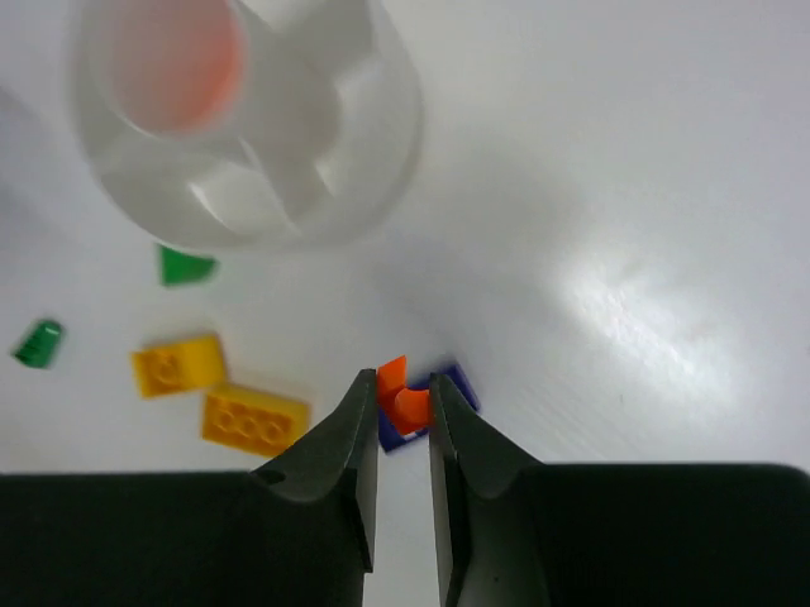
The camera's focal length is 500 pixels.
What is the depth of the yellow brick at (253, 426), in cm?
30.0
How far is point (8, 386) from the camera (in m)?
0.371
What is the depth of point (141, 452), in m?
0.351
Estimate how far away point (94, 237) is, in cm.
33.9
